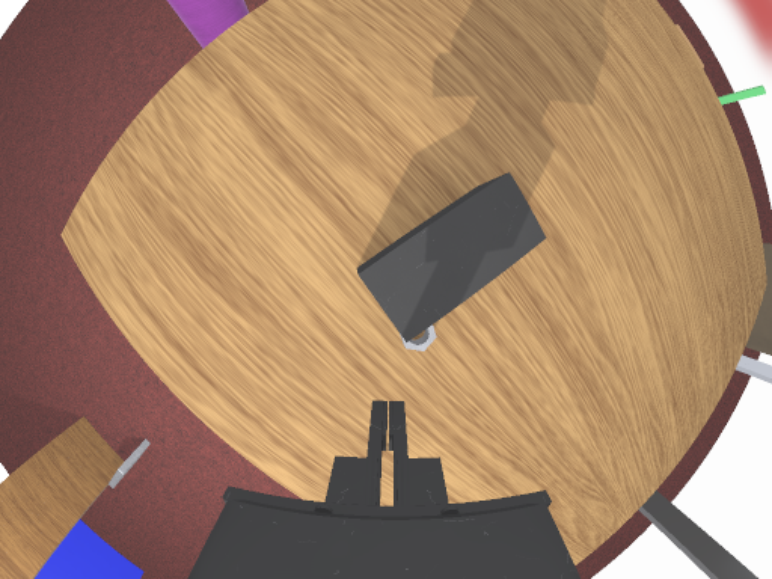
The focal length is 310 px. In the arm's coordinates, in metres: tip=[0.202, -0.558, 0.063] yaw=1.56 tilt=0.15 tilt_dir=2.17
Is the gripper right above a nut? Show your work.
Nut: pixel (421, 341)
Where the gripper would land: (378, 368)
Gap right in the picture ≈ 0.025 m
Gap up in the picture ≈ 0.019 m
Picture right, in the arm's axes = (cos(yaw), sin(yaw)) = (cos(1.56), sin(1.56)) = (0.011, 1.000)
Picture up, in the arm's axes = (-sin(yaw), cos(yaw)) = (-1.000, 0.011)
Move = gap right × picture right + gap up × picture up = 0.025 × (0.011, 1.000) + 0.019 × (-1.000, 0.011) = (-0.019, 0.025) m
New position = tip + move = (0.202, -0.558) + (-0.019, 0.025) = (0.183, -0.533) m
Distance to move = √((-0.019)² + 0.025²) = 0.031 m
Lined up (within 0.02 m)? 0.031 ≥ 0.02, so no
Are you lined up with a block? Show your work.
Block: pixel (451, 255)
Where the gripper would land: (378, 368)
Gap right in the picture ≈ 0.030 m
Gap up in the picture ≈ 0.070 m
Picture right, in the arm's axes = (cos(yaw), sin(yaw)) = (cos(1.56), sin(1.56)) = (0.011, 1.000)
Picture up, in the arm's axes = (-sin(yaw), cos(yaw)) = (-1.000, 0.011)
Move = gap right × picture right + gap up × picture up = 0.030 × (0.011, 1.000) + 0.070 × (-1.000, 0.011) = (-0.070, 0.031) m
New position = tip + move = (0.202, -0.558) + (-0.070, 0.031) = (0.132, -0.527) m
Distance to move = √((-0.070)² + 0.031²) = 0.077 m
Lined up (within 0.02 m)? 0.077 ≥ 0.02, so no
